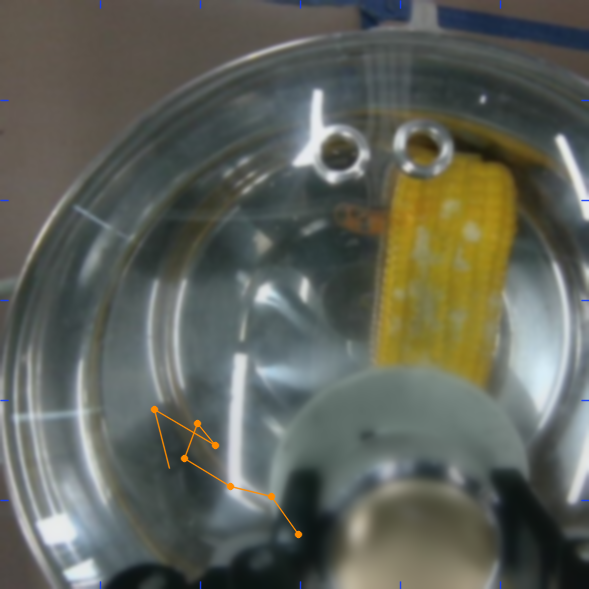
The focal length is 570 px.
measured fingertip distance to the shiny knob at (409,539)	31 mm
